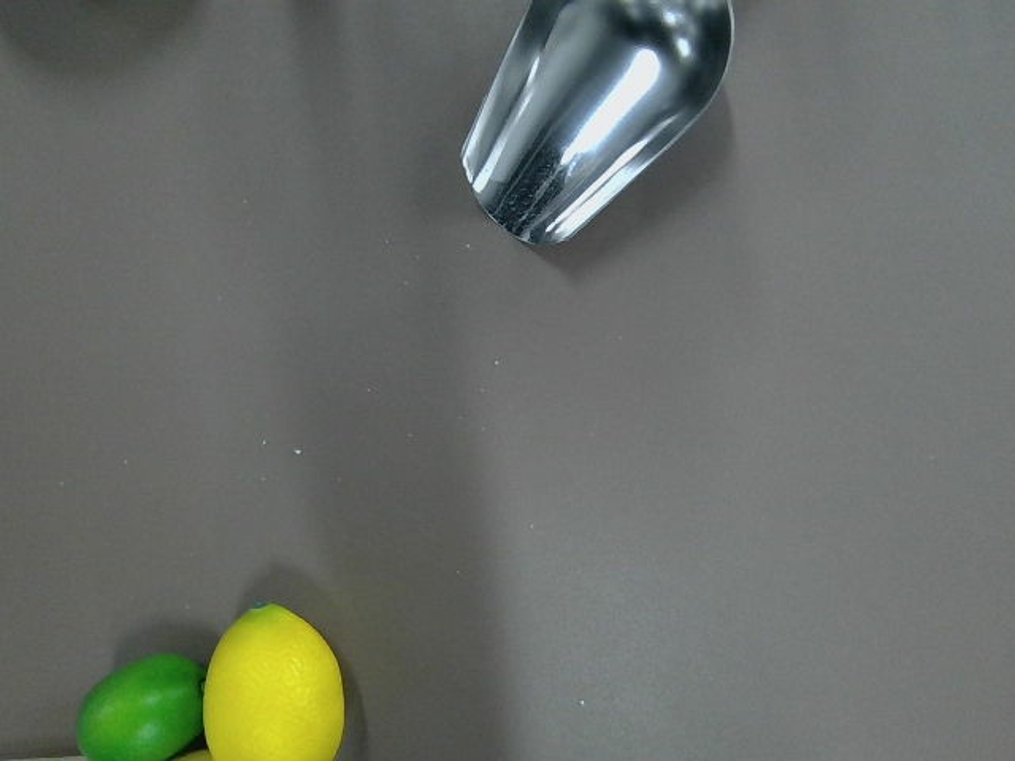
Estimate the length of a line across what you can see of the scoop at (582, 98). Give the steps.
Real size ≈ 9.3 cm
Endpoints: (503, 59), (673, 144)
Size in the image = √((673 − 503)² + (144 − 59)²) = 190 px
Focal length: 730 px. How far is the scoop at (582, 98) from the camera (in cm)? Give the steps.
Depth = focal length × real size / size in the image = 730 × 9.3 / 190 = 35.7 cm
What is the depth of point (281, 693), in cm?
34.4
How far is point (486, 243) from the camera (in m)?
0.389
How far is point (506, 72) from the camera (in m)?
0.360
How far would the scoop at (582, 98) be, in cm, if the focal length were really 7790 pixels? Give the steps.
Depth = focal length × real size / size in the image = 7790 × 9.3 / 190 = 381.3 cm
